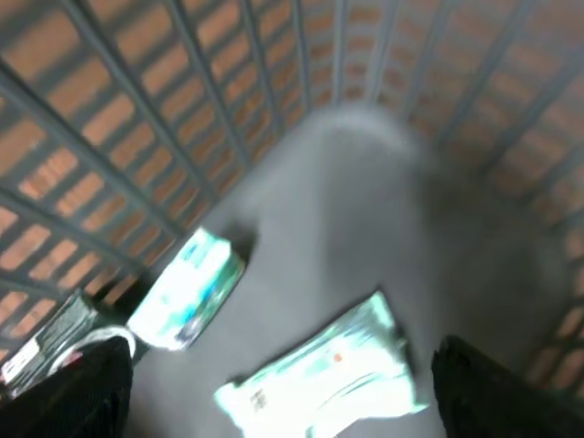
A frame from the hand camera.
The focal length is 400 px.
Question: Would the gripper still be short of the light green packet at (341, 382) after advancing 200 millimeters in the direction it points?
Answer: no

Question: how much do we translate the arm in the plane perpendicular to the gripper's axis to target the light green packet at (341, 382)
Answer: right by 40 millimeters, down by 132 millimeters

